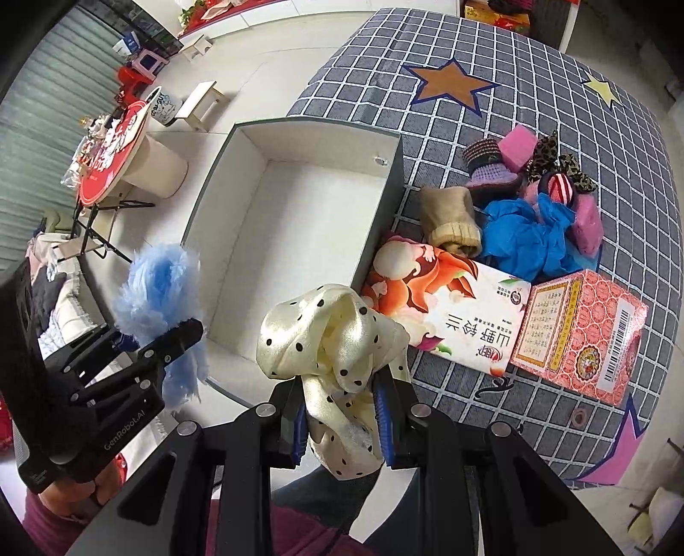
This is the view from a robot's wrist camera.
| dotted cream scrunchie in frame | yes |
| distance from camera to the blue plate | not in this picture |
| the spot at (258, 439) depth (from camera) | 0.063 m |
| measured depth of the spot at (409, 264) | 0.227 m |
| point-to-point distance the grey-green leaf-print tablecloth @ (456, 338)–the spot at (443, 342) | not visible |
